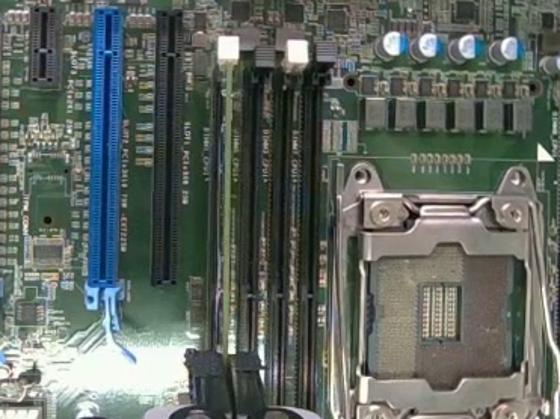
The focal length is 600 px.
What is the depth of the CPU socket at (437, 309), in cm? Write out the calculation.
True size ≈ 7.7 cm
Edge pixels: (333, 307), (550, 313)
Apparent size = √((550 − 333)² + (313 − 307)²) = 217 px
Distance from the camera = focal length × true size / apparent size = 600 × 7.7 / 217 = 21.3 cm
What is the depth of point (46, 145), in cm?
20.0
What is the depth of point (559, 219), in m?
0.21
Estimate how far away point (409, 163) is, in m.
0.21
